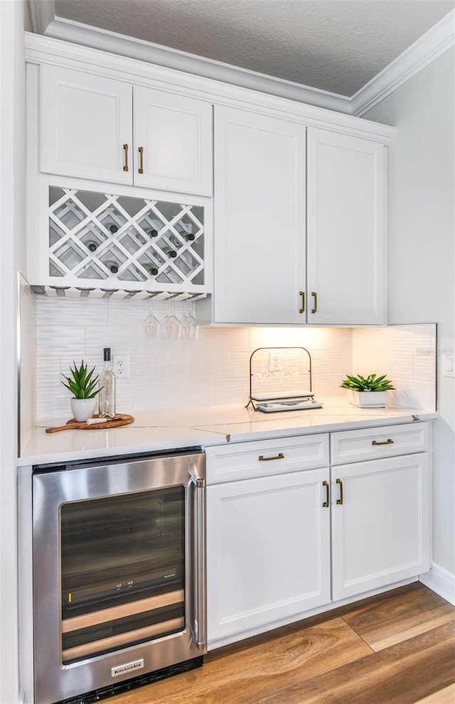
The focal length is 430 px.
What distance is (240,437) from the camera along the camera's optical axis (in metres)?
1.76

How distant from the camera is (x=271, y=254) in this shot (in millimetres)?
2182

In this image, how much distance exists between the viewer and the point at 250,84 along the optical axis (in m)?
2.56

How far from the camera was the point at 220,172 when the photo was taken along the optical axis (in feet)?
6.76

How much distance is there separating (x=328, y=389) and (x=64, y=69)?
7.14ft

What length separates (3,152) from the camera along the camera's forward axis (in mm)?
1298

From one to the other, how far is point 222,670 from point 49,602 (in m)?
0.75

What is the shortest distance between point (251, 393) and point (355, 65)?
6.35ft

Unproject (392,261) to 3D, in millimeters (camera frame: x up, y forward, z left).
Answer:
(524, 2502, -955)

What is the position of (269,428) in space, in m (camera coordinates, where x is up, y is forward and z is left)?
(-0.33, 1.86, -0.18)

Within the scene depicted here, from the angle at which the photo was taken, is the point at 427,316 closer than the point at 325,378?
Yes

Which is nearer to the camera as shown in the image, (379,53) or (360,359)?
(379,53)

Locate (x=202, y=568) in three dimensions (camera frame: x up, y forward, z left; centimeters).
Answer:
(-84, 168, 10)

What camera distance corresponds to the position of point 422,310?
7.61 feet

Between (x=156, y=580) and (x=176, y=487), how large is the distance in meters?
0.36

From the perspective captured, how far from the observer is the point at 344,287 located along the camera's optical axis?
239cm

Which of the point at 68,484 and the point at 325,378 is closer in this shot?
the point at 68,484

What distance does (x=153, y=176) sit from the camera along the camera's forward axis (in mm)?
1925

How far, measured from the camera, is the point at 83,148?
179 centimetres

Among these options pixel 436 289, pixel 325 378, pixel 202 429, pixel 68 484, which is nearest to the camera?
pixel 68 484

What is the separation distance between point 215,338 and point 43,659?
1595 mm

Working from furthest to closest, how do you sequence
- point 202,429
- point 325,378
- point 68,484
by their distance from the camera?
1. point 325,378
2. point 202,429
3. point 68,484

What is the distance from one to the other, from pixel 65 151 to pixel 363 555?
7.36ft
